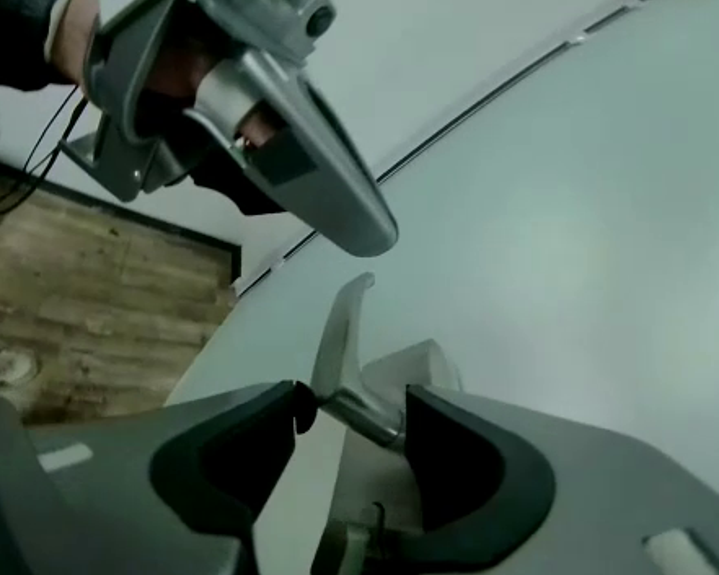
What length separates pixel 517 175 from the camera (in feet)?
1.580

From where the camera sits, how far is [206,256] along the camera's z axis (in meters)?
1.072

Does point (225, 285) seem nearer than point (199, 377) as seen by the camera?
No

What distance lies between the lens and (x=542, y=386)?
0.388 metres

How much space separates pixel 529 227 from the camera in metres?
0.455

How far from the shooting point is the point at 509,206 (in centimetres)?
48.7

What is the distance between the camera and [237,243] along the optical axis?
3.861 ft

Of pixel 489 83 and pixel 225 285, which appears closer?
pixel 489 83

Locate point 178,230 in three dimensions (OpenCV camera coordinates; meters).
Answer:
(-0.848, -0.257, 0.973)

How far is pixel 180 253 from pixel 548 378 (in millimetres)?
1346

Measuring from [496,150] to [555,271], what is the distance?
1.085 ft

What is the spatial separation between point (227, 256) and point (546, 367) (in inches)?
52.43

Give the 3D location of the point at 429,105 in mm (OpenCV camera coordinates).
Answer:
(213, -536, 606)

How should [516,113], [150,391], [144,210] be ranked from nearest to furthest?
[516,113], [150,391], [144,210]

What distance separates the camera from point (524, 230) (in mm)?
461

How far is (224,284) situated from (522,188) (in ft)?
4.009

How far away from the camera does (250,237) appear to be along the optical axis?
3.740 ft
